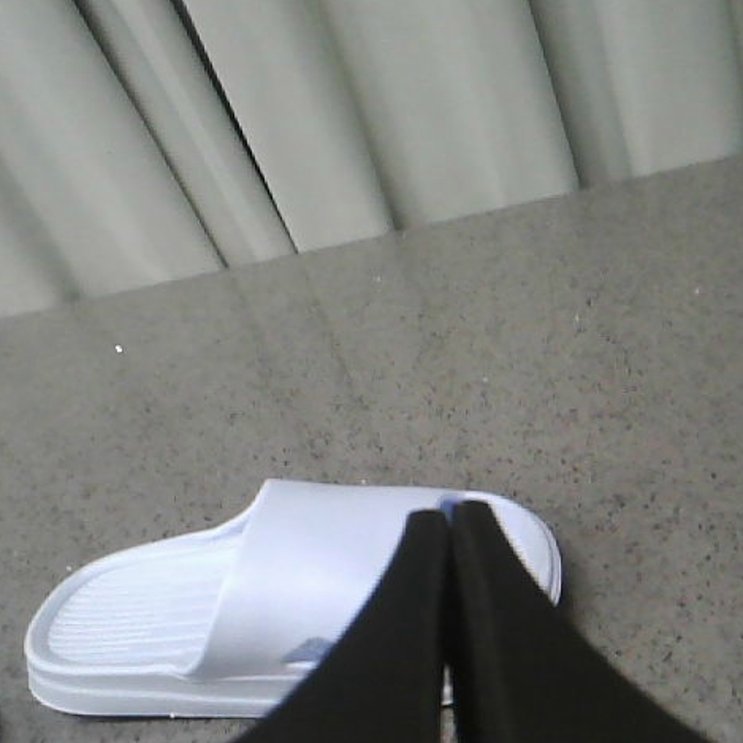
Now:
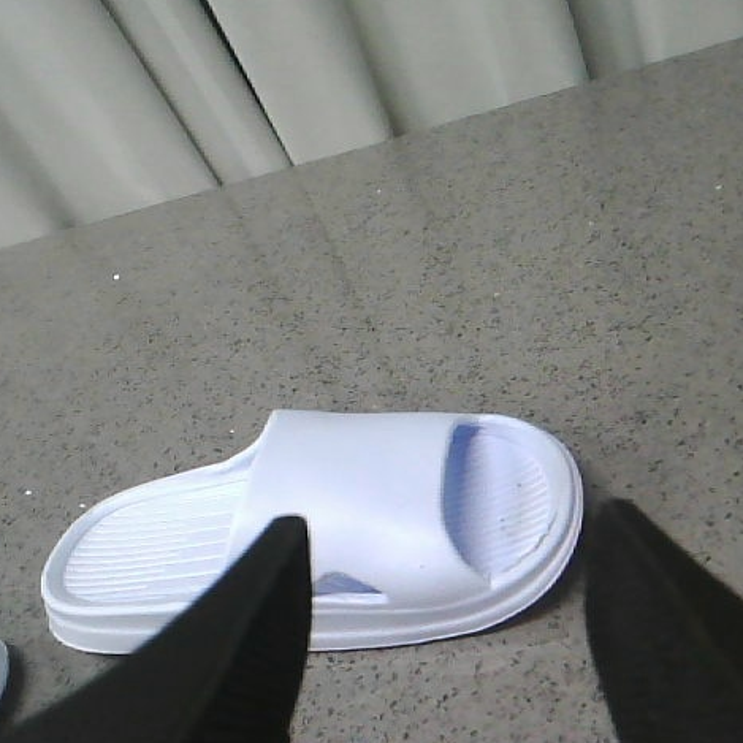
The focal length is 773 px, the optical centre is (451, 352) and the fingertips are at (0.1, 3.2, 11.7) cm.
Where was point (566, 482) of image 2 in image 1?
[546, 560]
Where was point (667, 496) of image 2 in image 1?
[642, 577]
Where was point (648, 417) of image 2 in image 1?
[626, 500]
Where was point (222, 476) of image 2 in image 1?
[212, 542]
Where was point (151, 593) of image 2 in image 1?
[134, 655]
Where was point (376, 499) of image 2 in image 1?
[361, 568]
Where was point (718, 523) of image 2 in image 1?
[689, 604]
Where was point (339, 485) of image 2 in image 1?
[327, 553]
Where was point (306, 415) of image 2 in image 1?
[298, 486]
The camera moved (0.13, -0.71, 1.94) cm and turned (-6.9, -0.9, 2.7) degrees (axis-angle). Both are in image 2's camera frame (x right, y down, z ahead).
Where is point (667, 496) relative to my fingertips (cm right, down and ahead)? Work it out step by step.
Same point in image 1: (642, 577)
Lens distortion: small
Without the rotation = (642, 577) rotated by (6.9, 0.9, -2.7) degrees = (658, 470)
Disparity in y = 470 - 496 = -26 px
Pixels from centre = 470 - 352 = 118 px
Depth = (focal length * move down - pixels from centre * move ahead) / disparity = (773 * (-0.71) - 118 * 1.94) / (-26) = (-548.83 - 228.92) / (-26) = -777.75 / (-26) = 29.9 cm
Right of the camera = (x - centre x) * depth / focal length = (667 - 451) * 29.9 / 773 = 8.4 cm
Down from the camera = (y - centre y) * depth / focal length = (496 - 352) * 29.9 / 773 = 5.6 cm
From the fingertips = (right, down, depth) - fingertips = (8.4, 5.6, 29.9) - (0.1, 3.2, 11.7) = (8.3, 2.4, 18.2) cm
Between the fingers? no
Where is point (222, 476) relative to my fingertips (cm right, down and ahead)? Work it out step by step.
Same point in image 1: (212, 542)
Lens distortion: small
Without the rotation = (212, 542) rotated by (6.9, 0.9, -2.7) degrees = (237, 455)
Disparity in y = 455 - 476 = -21 px
Pixels from centre = 455 - 352 = 103 px
Depth = (focal length * move down - pixels from centre * move ahead) / disparity = (773 * (-0.71) - 103 * 1.94) / (-21) = (-548.83 - 199.82) / (-21) = -748.65 / (-21) = 35.6 cm
Right of the camera = (x - centre x) * depth / focal length = (222 - 451) * 35.6 / 773 = -10.5 cm
Down from the camera = (y - centre y) * depth / focal length = (476 - 352) * 35.6 / 773 = 5.7 cm
From the fingertips = (right, down, depth) - fingertips = (-10.5, 5.7, 35.6) - (0.1, 3.2, 11.7) = (-10.6, 2.5, 23.9) cm
Between the fingers? no
